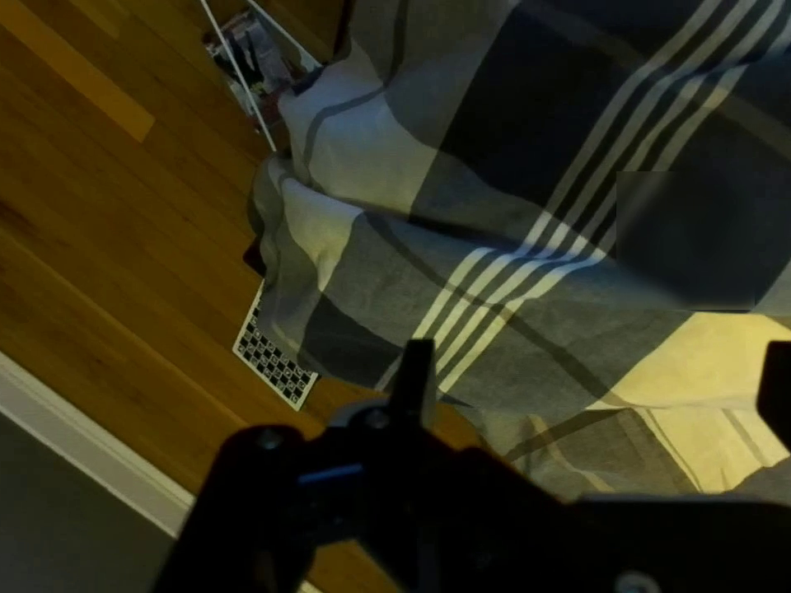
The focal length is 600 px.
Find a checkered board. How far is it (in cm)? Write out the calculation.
Position in the image: (283, 375)
Edge pixels: (246, 317), (301, 404)
Size in the image = √((301 − 246)² + (404 − 317)²) = 103 px
Actual size ≈ 21.4 cm
Distance = focal length × actual size ÷ size in the image = 600 × 21.4 ÷ 103 = 124.7 cm
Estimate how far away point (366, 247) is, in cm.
32.3
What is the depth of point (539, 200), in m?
0.277
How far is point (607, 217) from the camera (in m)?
0.269
